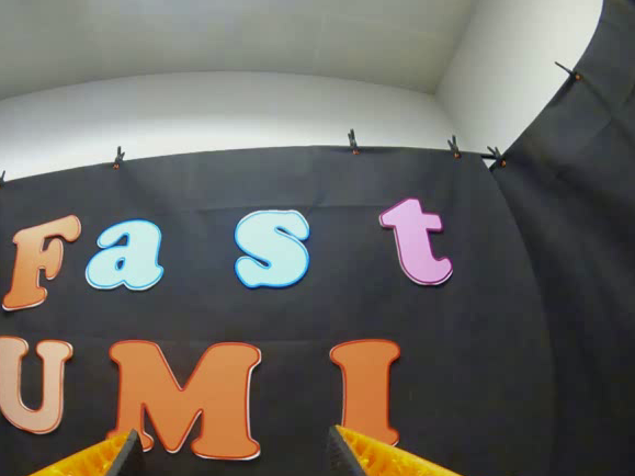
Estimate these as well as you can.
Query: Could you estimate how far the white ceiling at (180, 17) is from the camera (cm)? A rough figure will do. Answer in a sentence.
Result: From where the picture was taken, the white ceiling at (180, 17) is about 191 cm away.
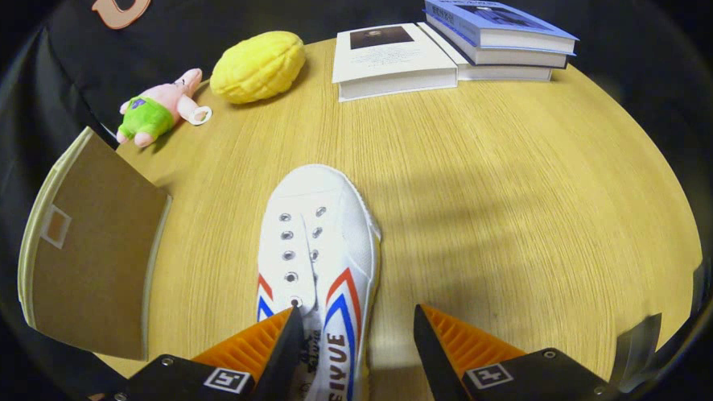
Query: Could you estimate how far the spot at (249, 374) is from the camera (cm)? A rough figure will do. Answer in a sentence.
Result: From where the picture was taken, the spot at (249, 374) is about 7 cm away.
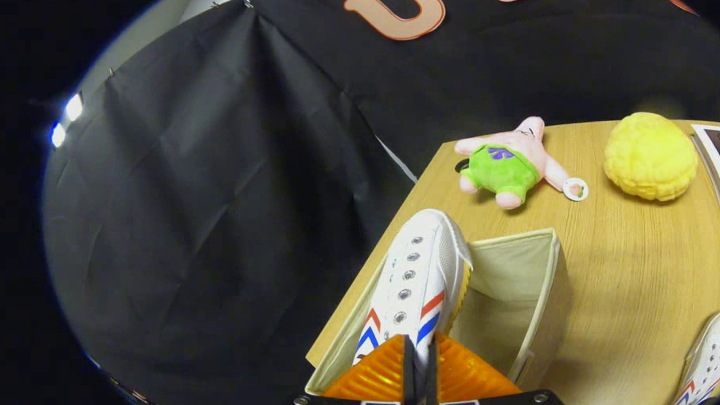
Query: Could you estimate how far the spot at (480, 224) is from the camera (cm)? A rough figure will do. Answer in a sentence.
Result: From where the picture was taken, the spot at (480, 224) is about 47 cm away.
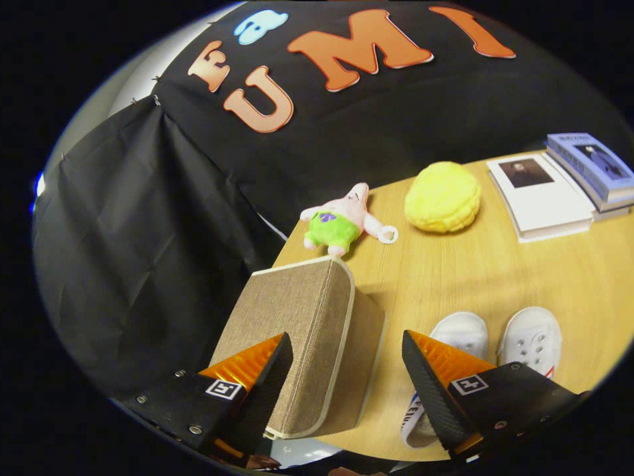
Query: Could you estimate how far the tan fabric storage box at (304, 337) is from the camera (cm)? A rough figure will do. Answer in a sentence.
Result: From where the picture was taken, the tan fabric storage box at (304, 337) is about 20 cm away.
